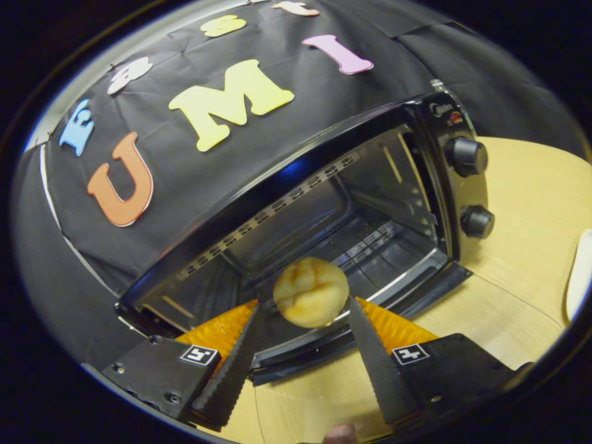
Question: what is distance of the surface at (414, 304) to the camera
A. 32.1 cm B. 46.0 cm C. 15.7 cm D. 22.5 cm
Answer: C. 15.7 cm

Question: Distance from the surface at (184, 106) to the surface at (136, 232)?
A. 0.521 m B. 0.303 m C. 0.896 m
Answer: A. 0.521 m

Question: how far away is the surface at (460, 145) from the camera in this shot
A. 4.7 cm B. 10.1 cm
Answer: B. 10.1 cm

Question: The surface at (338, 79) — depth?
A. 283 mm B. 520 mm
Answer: B. 520 mm

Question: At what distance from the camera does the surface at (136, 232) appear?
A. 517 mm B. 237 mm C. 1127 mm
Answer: A. 517 mm

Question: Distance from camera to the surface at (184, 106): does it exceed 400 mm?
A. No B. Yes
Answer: B. Yes

